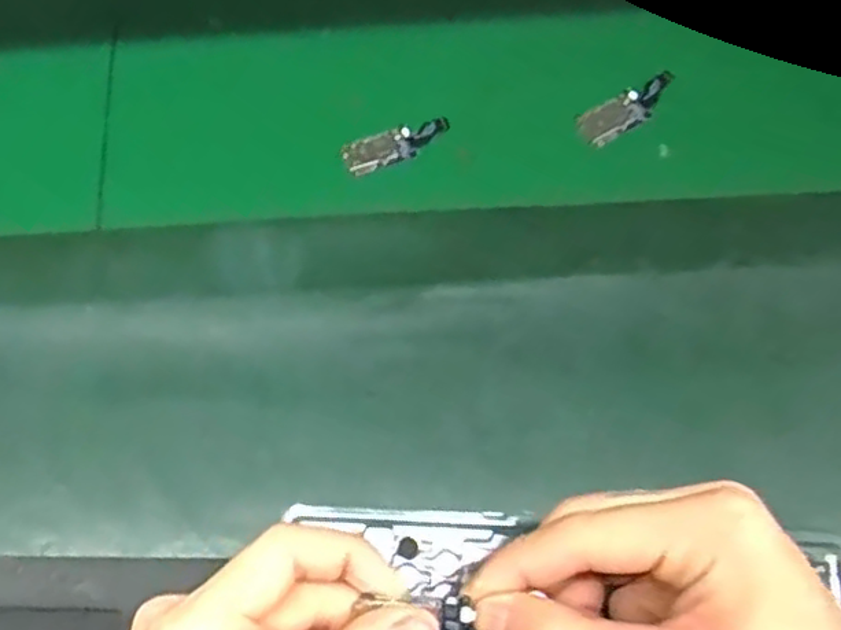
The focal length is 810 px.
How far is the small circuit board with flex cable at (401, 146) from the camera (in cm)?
43.9
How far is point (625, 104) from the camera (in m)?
0.434
